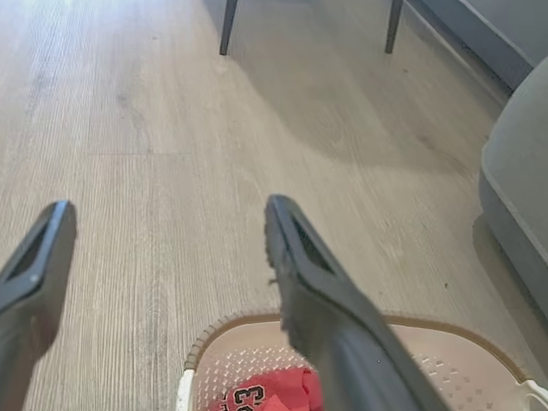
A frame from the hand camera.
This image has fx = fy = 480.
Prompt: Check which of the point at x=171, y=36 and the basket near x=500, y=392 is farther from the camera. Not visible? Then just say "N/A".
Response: As for the point at x=171, y=36 and the basket near x=500, y=392, the farther away is the point at x=171, y=36.

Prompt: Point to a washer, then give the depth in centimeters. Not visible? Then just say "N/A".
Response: N/A

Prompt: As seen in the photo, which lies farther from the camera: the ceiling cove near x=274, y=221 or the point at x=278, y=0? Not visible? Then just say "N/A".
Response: N/A

